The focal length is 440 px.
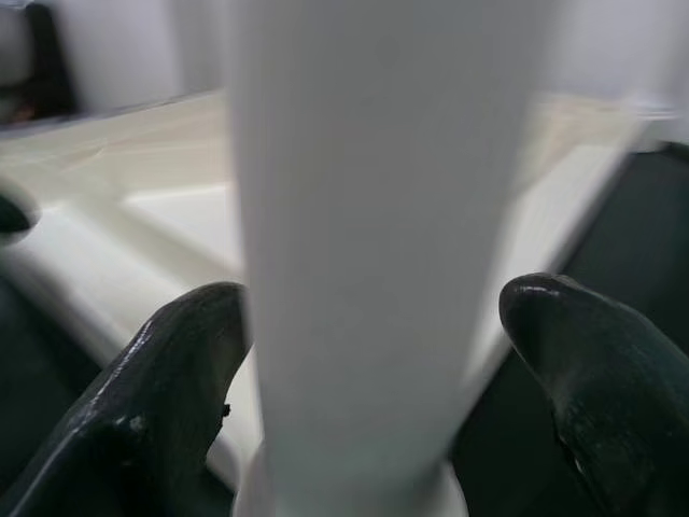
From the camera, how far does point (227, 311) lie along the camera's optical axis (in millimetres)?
75

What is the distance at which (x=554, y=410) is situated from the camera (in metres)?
0.078

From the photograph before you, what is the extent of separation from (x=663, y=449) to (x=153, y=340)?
0.237 ft

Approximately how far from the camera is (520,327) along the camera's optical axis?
90mm

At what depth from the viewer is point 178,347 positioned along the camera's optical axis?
68 mm

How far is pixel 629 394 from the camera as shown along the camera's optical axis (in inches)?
2.43

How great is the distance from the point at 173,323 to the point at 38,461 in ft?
0.080

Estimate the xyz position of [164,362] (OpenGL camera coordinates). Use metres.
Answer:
(-0.027, -0.016, -0.064)

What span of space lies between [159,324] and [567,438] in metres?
0.069

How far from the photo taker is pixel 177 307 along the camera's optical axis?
0.250 feet

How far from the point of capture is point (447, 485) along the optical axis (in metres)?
0.090

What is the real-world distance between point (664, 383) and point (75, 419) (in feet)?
0.255

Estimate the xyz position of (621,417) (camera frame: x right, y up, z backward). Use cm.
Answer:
(4.0, -2.3, -6.2)

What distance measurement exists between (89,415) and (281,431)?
1.31 inches

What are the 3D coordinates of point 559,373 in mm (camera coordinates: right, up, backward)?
(38, -21, -77)

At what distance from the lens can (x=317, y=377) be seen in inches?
2.85

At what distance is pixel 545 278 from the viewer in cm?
9.1

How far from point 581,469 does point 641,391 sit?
0.016 meters
